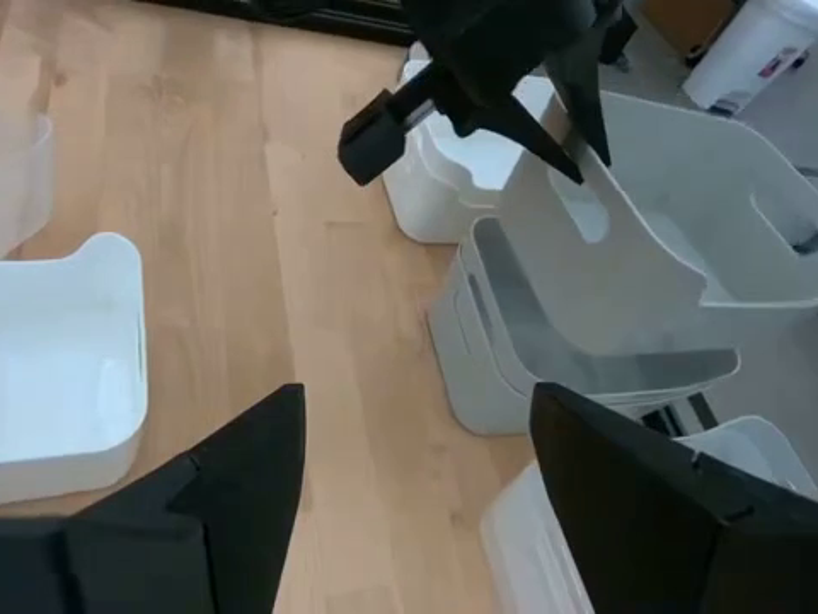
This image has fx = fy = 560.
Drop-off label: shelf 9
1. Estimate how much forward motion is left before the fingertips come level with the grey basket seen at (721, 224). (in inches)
11.7 inches
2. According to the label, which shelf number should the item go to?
The item should go to shelf 9.
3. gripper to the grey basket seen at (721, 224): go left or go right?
Right
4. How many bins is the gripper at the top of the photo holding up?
One bin
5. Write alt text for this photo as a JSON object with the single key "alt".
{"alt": "A black robotic gripper holds a tilted grey bin by its rim above a wooden surface with other plastic bins around it."}
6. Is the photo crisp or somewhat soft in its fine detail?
The photo is somewhat soft, with fine detail looking a little blurry.
